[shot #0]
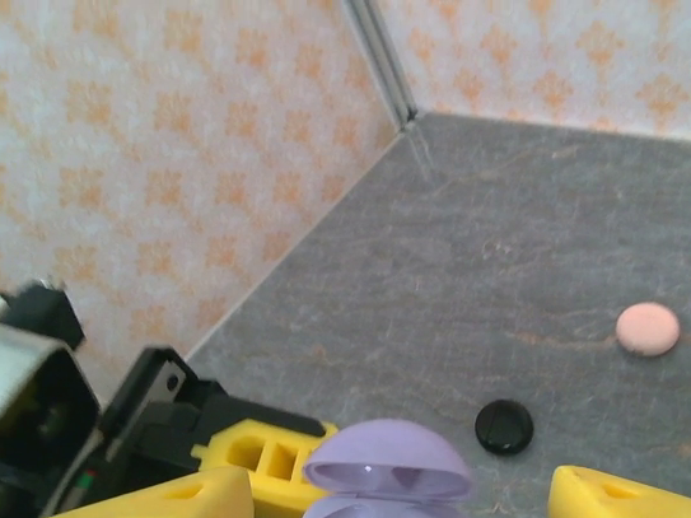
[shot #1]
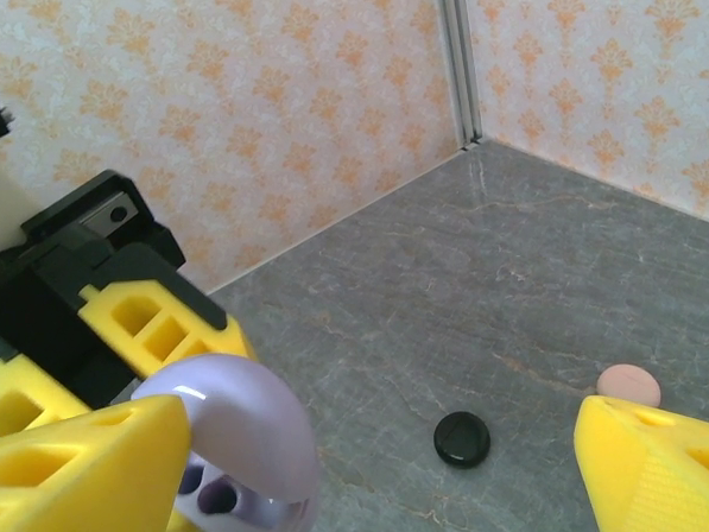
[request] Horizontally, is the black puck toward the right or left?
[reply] Right
